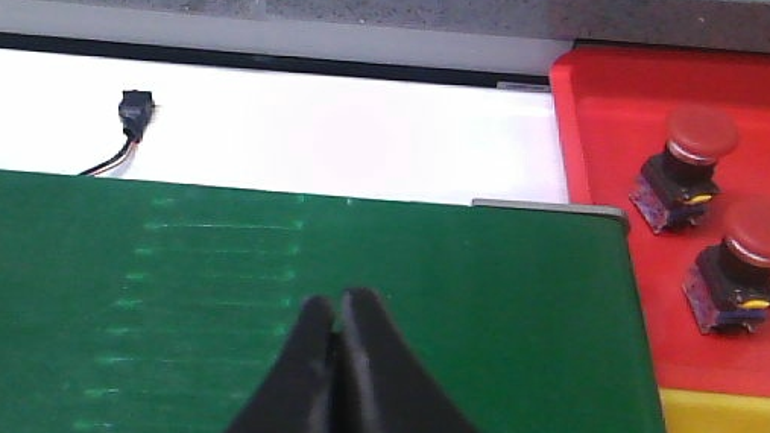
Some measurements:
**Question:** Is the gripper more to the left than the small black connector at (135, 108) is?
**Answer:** No.

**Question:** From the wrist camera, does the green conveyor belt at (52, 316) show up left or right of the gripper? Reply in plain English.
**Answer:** To grasp the green conveyor belt at (52, 316), the jaws have to slide left.

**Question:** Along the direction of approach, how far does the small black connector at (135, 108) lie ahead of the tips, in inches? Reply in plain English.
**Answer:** The fingertips would draw even with the small black connector at (135, 108) after a forward move of 15.4 inches.

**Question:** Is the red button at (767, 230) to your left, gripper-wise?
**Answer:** No.

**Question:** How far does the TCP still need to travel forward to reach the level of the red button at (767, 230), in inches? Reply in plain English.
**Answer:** Moving straight along its axis, the tool tip reaches the level of the red button at (767, 230) after 9.0 inches.

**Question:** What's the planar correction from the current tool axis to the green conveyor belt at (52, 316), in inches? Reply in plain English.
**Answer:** The sideways and vertical offset from the gripper's axis to the green conveyor belt at (52, 316) is 5.2 inches to the left and 4.7 inches down.

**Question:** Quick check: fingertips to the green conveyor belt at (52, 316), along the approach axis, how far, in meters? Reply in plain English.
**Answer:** The green conveyor belt at (52, 316) lies ahead of the gripper tips, along the gripper axis, by 0.193 meters.

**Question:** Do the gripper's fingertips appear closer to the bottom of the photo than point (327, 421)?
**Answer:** No.

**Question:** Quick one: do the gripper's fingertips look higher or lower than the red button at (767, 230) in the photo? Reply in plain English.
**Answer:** In the photo, the gripper's fingertips appear lower than the red button at (767, 230).

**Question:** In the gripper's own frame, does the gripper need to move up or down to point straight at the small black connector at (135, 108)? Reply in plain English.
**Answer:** In the end effector's frame, pointing straight at the small black connector at (135, 108) requires the gripper to move down.

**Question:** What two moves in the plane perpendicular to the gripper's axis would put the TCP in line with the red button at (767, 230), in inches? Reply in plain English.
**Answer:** The sideways and vertical offset from the gripper's axis to the red button at (767, 230) is 8.0 inches to the right and 3.6 inches down.

